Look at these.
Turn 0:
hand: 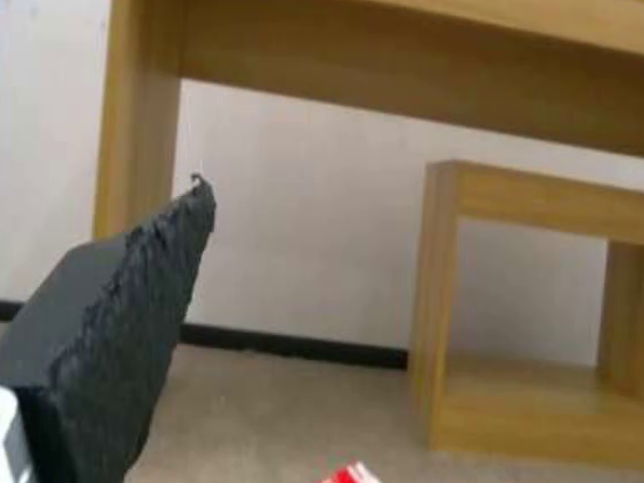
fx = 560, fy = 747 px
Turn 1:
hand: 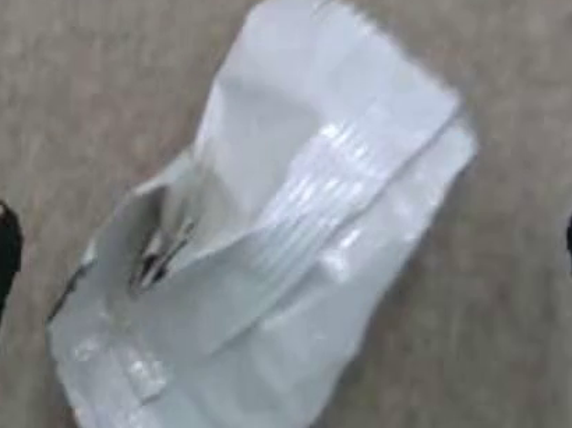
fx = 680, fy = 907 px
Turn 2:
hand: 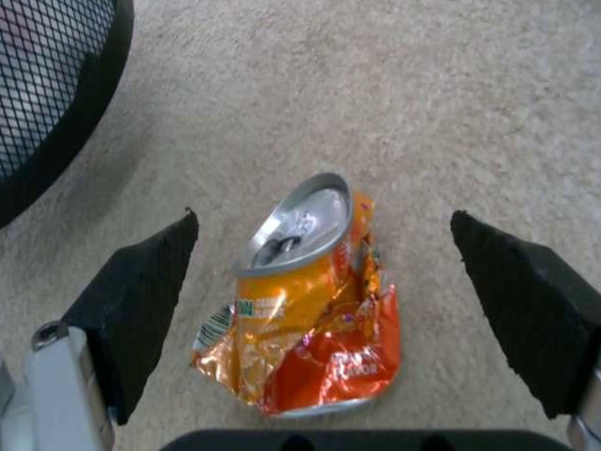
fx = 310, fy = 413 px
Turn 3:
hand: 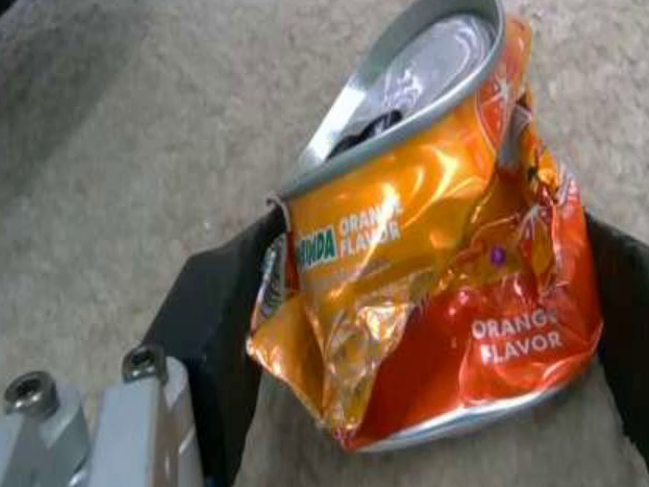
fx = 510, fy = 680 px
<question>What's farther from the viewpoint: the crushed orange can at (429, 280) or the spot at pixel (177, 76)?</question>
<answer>The spot at pixel (177, 76)</answer>
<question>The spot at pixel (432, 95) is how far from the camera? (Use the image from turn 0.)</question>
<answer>Approximately 1.35 m</answer>
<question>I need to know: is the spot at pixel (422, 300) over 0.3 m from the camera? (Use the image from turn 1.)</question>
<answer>No</answer>
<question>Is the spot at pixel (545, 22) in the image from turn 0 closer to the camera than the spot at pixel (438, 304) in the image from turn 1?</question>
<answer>No</answer>
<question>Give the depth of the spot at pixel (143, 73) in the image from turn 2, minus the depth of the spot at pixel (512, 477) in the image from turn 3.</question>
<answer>0.16 m</answer>
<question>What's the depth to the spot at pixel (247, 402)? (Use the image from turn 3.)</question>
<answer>Approximately 0.11 m</answer>
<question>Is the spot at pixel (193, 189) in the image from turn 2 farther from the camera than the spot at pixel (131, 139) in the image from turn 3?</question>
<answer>Yes</answer>
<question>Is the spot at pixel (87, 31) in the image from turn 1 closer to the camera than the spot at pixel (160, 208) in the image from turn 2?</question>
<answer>Yes</answer>
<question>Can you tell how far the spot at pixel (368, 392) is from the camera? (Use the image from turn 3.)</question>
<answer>Approximately 0.10 m</answer>
